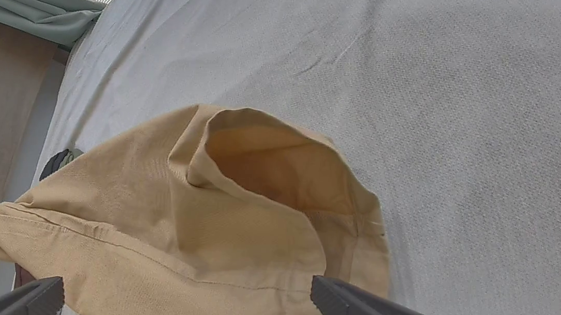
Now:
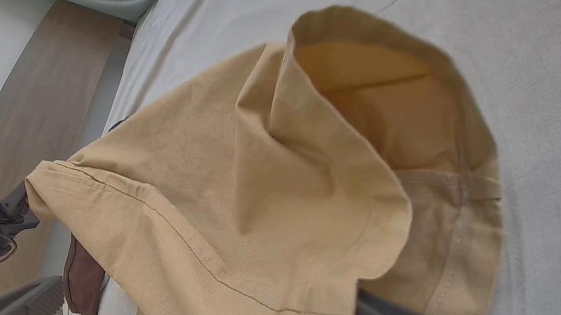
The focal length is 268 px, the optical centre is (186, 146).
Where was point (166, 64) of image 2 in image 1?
[104, 97]
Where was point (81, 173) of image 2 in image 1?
[34, 215]
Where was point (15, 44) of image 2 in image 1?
out of view
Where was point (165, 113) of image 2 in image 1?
[113, 160]
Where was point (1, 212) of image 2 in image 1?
out of view
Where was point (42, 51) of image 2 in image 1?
out of view
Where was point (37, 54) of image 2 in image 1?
out of view
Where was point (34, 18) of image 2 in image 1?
out of view
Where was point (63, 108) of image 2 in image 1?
out of view
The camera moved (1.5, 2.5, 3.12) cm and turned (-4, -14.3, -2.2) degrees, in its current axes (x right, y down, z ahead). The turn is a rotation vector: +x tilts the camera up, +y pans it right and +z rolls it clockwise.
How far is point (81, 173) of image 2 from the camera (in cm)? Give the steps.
Match in image 1: (34, 215)
Lens distortion: too large to triangulate
Depth ~ 30.9 cm
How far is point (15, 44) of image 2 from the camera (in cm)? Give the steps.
Match in image 1: out of view, so can't triangulate
Depth ~ 110.8 cm
